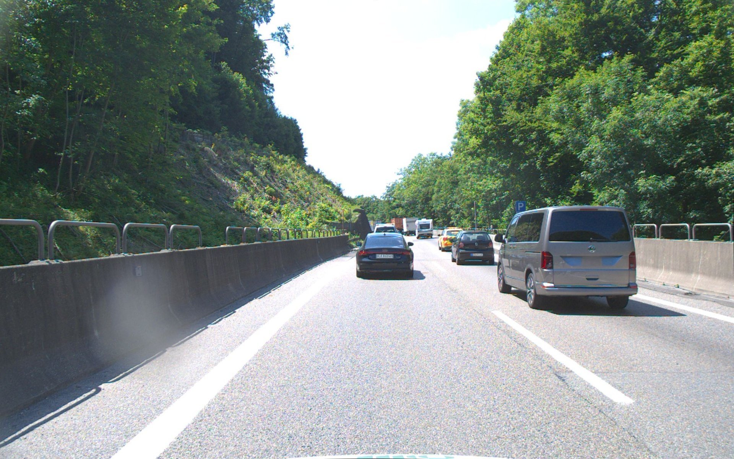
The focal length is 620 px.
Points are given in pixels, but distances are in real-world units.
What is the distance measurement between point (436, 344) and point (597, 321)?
12.5 ft

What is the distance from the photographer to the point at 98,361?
6.50 m

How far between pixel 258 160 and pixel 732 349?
71.0m

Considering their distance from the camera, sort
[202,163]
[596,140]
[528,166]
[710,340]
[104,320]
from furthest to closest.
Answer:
1. [202,163]
2. [528,166]
3. [596,140]
4. [710,340]
5. [104,320]

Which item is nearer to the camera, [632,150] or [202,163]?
[632,150]

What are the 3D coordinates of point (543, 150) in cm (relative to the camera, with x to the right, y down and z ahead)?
(1165, -486, 4216)

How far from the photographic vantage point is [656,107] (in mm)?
30410

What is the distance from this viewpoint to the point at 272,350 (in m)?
7.96

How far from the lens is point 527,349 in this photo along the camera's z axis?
807cm

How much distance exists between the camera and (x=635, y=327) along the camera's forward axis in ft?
32.2

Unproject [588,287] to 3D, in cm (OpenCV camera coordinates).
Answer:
(379, 103, 1086)

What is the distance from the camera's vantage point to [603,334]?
9.12m

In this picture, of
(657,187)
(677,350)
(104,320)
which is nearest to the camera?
(104,320)

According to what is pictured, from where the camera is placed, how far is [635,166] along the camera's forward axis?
33479 millimetres

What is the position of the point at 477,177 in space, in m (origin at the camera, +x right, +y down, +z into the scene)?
(11.68, -5.13, 68.80)

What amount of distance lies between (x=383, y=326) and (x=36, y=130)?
38266 millimetres

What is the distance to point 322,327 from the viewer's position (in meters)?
9.83

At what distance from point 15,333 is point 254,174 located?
62.6 m

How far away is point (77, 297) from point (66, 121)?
4011cm

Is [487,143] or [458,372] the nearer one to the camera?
[458,372]

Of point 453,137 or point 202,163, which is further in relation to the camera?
point 453,137

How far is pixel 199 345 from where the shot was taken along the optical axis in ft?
26.7

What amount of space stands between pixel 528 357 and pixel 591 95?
118 feet
